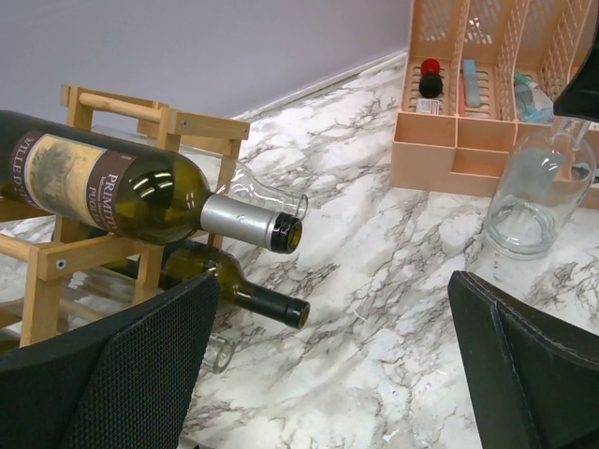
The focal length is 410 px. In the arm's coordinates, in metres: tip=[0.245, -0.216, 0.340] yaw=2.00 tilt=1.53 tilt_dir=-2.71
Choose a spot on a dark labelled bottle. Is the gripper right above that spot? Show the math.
Dark labelled bottle: pixel (111, 187)
Spot straight below the gripper: (350, 445)
Error right in the image ≈ -0.162 m
Error up in the image ≈ 0.119 m
Image right, in the arm's axes = (cos(yaw), sin(yaw)) = (cos(2.00), sin(2.00)) = (-0.416, 0.909)
Image up, in the arm's axes = (-sin(yaw), cos(yaw)) = (-0.909, -0.416)
Move = error right * image right + error up * image up = -0.162 * (-0.416, 0.909) + 0.119 * (-0.909, -0.416) = (-0.041, -0.197) m
New position = tip + move = (0.245, -0.216) + (-0.041, -0.197) = (0.204, -0.413) m
Length of the move = sqrt((-0.041)^2 + (-0.197)^2) = 0.201 m
Lined up (within 0.02 m)? 0.201 >= 0.02, so no
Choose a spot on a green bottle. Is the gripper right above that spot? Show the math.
Green bottle: pixel (233, 281)
Spot straight below the gripper: (350, 445)
Error right in the image ≈ -0.118 m
Error up in the image ≈ 0.136 m
Image right, in the arm's axes = (cos(yaw), sin(yaw)) = (cos(2.00), sin(2.00)) = (-0.416, 0.909)
Image up, in the arm's axes = (-sin(yaw), cos(yaw)) = (-0.909, -0.416)
Move = error right * image right + error up * image up = -0.118 * (-0.416, 0.909) + 0.136 * (-0.909, -0.416) = (-0.075, -0.164) m
New position = tip + move = (0.245, -0.216) + (-0.075, -0.164) = (0.170, -0.380) m
Length of the move = sqrt((-0.075)^2 + (-0.164)^2) = 0.180 m
Lined up (within 0.02 m)? 0.180 >= 0.02, so no
